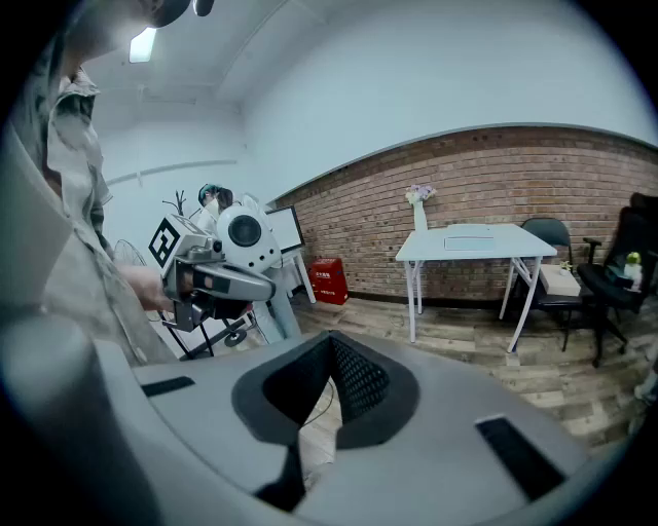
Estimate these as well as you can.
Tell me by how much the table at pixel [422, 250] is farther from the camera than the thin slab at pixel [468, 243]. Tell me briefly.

18.4 cm farther.

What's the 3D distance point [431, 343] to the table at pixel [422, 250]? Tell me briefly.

It comes to 81.1 cm.

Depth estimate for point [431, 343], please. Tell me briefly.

Depth: 101.4 cm.

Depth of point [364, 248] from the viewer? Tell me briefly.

159.1 cm, roughly.

